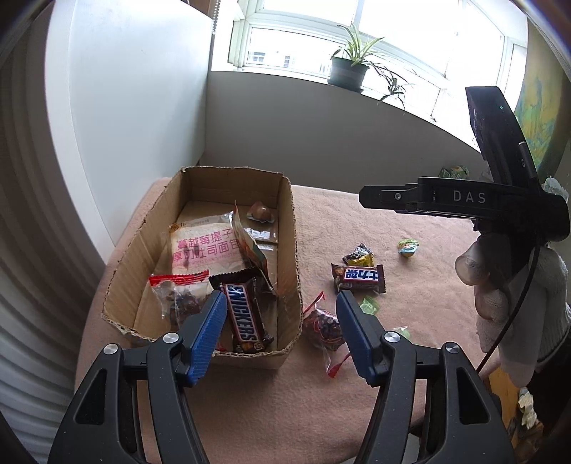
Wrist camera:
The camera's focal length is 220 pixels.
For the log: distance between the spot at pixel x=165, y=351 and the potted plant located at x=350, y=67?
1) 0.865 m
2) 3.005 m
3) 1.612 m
1
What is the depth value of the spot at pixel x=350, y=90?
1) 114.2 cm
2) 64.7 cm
2
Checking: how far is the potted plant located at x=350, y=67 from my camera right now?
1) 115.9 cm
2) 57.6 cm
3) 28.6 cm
2
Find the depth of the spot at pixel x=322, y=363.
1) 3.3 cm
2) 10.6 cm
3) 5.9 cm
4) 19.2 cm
4
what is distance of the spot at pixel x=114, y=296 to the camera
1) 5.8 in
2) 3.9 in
1
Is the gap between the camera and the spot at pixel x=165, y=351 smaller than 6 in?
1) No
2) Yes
2
